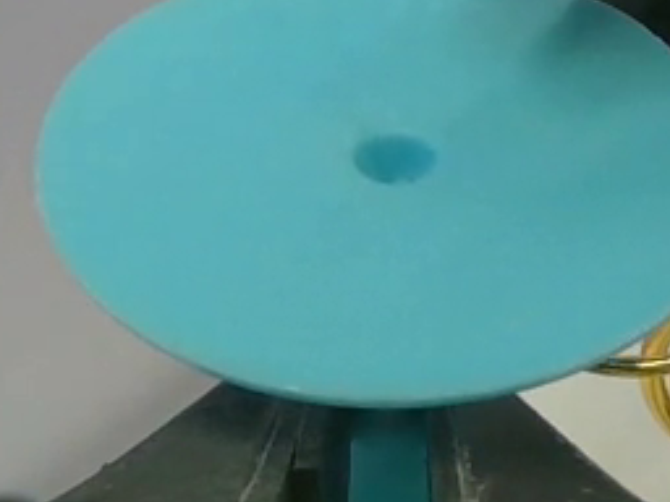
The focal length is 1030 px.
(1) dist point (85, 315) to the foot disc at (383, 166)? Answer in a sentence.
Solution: The vector from point (85, 315) to the foot disc at (383, 166) has a length of 0.538 metres.
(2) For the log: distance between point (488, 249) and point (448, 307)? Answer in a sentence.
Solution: The distance separating point (488, 249) and point (448, 307) is roughly 0.008 metres.
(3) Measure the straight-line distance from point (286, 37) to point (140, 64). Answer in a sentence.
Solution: The distance separating point (286, 37) and point (140, 64) is roughly 0.017 metres.
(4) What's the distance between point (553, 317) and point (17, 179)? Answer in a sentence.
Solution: Measured in 3D, the distance from point (553, 317) to point (17, 179) is 0.502 metres.
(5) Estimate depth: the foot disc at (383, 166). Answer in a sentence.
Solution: The photo places the foot disc at (383, 166) at a depth of 0.110 metres.
